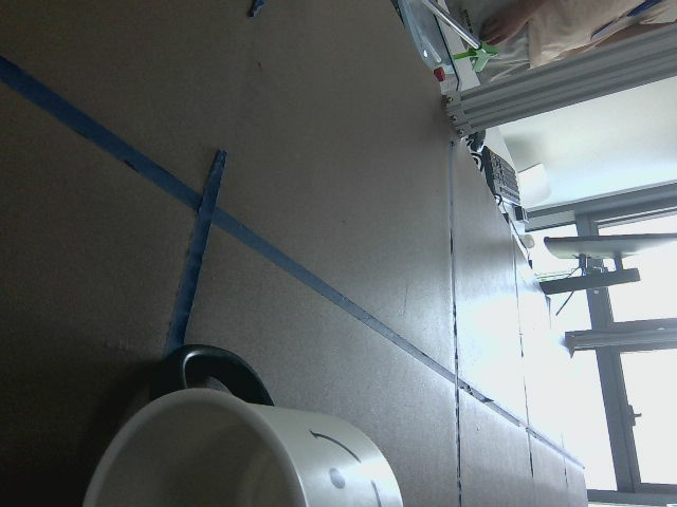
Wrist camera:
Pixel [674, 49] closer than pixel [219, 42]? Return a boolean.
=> false
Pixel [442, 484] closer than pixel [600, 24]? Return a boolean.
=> true
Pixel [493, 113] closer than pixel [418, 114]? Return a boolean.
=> false
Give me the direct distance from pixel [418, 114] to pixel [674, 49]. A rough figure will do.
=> about 32 cm
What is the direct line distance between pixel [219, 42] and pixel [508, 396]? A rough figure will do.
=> about 67 cm
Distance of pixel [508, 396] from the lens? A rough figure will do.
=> about 76 cm
